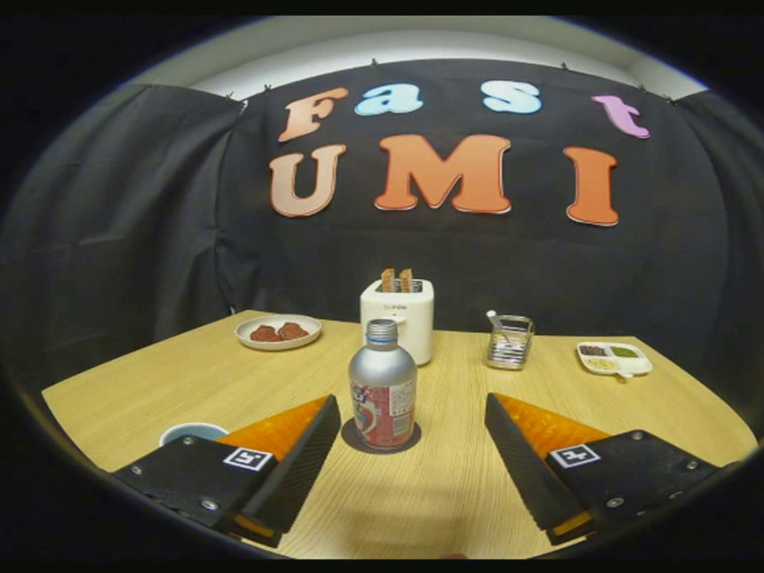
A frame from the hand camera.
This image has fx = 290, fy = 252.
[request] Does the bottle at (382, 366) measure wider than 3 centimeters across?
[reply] Yes
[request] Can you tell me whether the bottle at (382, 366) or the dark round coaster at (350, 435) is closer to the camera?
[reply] The bottle
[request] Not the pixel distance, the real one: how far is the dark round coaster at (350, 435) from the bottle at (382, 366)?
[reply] 142 millimeters
